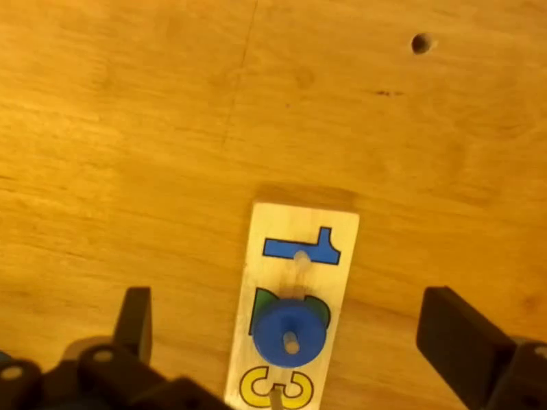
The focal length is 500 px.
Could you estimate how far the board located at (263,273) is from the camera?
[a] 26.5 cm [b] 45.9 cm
[a]

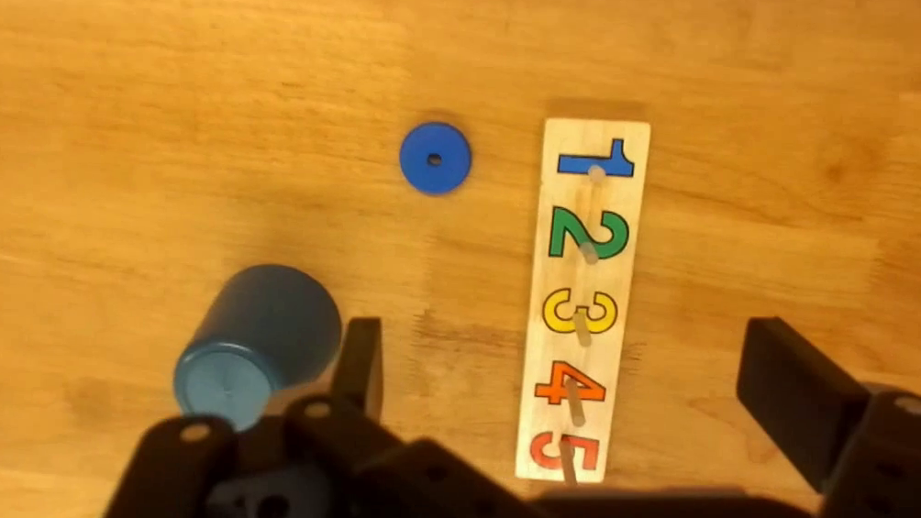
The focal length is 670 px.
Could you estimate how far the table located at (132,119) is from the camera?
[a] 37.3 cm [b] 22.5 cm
[a]

